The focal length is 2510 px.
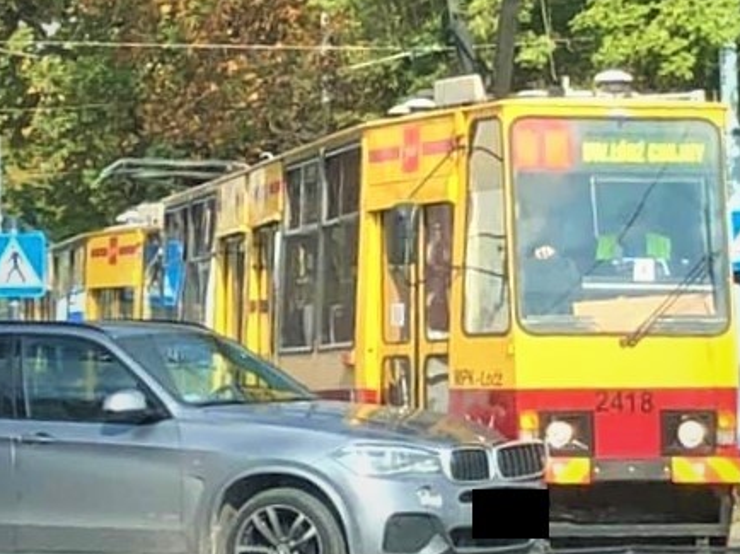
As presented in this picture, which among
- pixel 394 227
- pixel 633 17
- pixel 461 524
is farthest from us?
pixel 633 17

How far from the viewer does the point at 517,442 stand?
47.2 feet

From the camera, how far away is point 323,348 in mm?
18263

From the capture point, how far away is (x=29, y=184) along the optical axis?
4118cm

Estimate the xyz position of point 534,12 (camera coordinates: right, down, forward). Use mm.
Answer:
(1823, -2931, 27747)

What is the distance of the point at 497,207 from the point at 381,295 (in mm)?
1687

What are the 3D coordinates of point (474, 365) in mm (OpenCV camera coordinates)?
(648, 548, 15512)

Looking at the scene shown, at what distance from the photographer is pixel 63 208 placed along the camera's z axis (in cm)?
4083

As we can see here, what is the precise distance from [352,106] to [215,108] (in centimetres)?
277

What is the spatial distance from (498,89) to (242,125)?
11.1 metres

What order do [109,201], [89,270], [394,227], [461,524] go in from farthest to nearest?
[109,201]
[89,270]
[394,227]
[461,524]

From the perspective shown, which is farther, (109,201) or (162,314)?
(109,201)

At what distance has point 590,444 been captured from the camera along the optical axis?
15.0 m

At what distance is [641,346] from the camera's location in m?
15.2

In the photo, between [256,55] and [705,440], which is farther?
[256,55]

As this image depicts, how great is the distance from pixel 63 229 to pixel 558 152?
2632cm

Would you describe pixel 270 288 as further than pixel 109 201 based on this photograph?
No

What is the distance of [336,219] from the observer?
59.7 ft

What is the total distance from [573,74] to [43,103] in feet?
42.9

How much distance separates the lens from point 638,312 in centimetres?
1525

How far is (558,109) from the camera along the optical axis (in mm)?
15587

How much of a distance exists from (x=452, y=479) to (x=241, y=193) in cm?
876

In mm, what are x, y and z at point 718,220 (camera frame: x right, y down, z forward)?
(2169, -349, 15550)
